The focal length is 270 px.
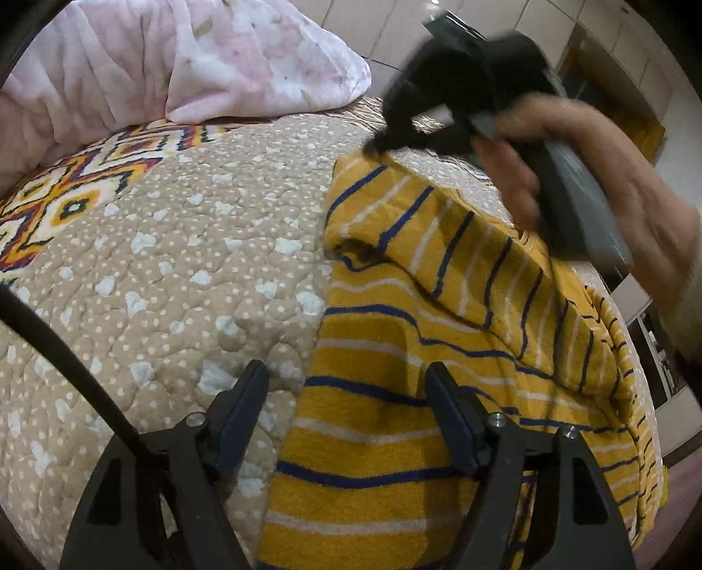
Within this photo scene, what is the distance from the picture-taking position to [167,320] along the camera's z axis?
4.19 inches

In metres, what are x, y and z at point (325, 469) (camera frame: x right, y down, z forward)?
(-0.008, 0.063, 0.081)

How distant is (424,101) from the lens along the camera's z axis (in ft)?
0.43

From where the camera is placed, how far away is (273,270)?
15.1 centimetres

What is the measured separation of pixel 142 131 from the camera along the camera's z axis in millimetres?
241

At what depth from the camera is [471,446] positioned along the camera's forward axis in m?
0.07

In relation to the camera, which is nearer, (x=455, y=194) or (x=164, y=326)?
(x=164, y=326)

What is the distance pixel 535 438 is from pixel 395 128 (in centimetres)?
21.1

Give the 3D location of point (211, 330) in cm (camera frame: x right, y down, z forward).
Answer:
(-6.3, 1.7, 11.3)

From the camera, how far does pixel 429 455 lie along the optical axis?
0.09 metres

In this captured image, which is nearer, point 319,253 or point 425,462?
point 425,462

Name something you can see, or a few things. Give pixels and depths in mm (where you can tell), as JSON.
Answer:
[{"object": "pink floral duvet", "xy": [197, 57]}, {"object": "beige dotted quilt", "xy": [175, 262], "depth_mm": 129}, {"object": "small yellow garment", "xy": [395, 350], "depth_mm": 119}]

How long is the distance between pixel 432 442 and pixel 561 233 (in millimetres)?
106

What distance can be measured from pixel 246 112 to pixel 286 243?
0.30 m

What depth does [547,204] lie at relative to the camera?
95 mm

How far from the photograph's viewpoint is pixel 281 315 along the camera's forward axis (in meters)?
0.13

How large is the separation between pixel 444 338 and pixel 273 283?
0.10 meters
